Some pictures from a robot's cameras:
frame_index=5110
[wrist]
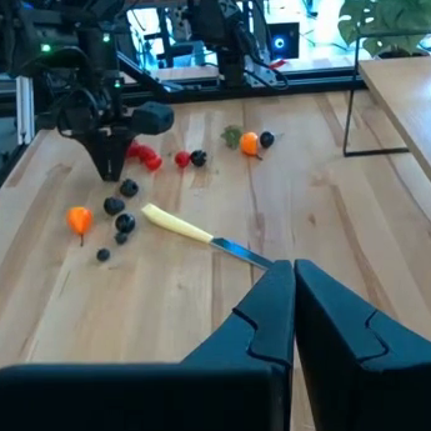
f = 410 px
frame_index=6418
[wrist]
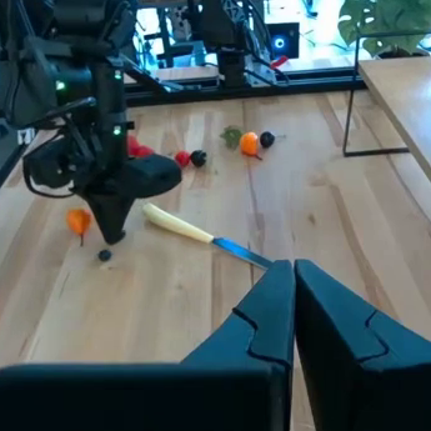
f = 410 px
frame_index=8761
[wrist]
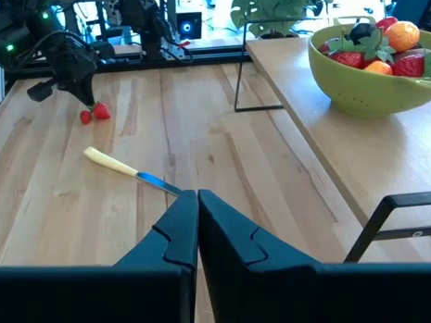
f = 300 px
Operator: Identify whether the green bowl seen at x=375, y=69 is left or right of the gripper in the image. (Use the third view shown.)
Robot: right
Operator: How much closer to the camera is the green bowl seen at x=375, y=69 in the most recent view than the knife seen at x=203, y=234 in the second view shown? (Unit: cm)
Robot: 20.9 centimeters
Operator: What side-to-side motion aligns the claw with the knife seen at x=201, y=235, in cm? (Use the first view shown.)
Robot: 8.3 centimeters left
